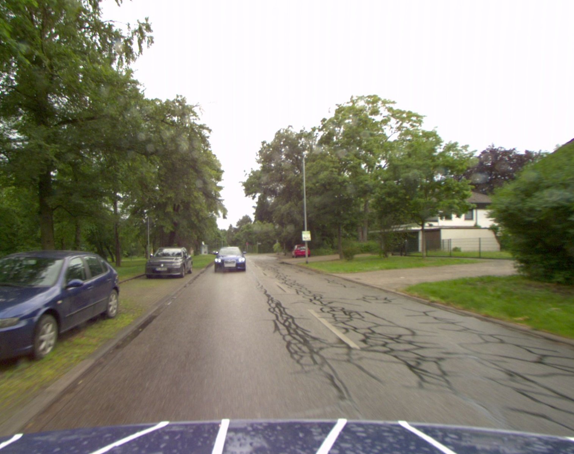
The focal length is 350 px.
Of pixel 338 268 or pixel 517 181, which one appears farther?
pixel 338 268

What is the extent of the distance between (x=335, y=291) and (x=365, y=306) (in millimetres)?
2827

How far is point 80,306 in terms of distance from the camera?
201 inches

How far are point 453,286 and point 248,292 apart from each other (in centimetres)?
651

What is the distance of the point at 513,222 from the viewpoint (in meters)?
11.5

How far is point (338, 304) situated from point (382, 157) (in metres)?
17.8

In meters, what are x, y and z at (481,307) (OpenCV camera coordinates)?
(4.40, 1.91, 8.96)

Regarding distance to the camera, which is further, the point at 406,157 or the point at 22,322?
the point at 406,157

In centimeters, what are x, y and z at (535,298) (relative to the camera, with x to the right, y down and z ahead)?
(583, 177, 954)

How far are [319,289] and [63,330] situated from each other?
9.46 metres

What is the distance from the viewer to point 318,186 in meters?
28.8

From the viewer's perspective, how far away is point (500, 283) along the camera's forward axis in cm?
1214

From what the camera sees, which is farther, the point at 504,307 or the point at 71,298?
the point at 504,307

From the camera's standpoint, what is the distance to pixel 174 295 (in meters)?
10.8

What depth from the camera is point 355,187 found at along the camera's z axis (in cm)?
2756

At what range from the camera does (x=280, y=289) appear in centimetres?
1247

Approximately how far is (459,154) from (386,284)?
12.7 metres

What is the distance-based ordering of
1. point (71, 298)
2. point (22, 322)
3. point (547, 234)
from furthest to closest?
point (547, 234)
point (71, 298)
point (22, 322)

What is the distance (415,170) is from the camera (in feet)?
71.8

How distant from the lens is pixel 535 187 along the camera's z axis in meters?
11.2

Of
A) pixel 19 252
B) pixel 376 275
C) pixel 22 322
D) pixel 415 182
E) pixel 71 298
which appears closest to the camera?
pixel 22 322

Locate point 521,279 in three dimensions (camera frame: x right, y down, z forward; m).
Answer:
(7.45, 1.76, 12.87)

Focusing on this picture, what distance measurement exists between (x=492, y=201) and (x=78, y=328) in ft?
40.2
